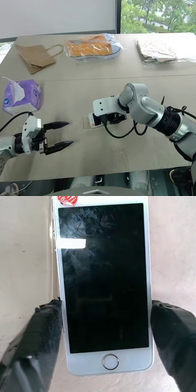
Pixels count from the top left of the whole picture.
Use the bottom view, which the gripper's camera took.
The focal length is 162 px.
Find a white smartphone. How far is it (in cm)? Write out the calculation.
Location: (103, 277)
Opposite edges: (59, 286), (150, 282)
Size in the image = √((150 − 59)² + (286 − 282)²) = 91 px
Actual size ≈ 5.2 cm
Distance from the camera = focal length × actual size / size in the image = 162 × 5.2 / 91 = 9.3 cm
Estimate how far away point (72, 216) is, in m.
0.09
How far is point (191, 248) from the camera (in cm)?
11.4
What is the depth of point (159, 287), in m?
0.11
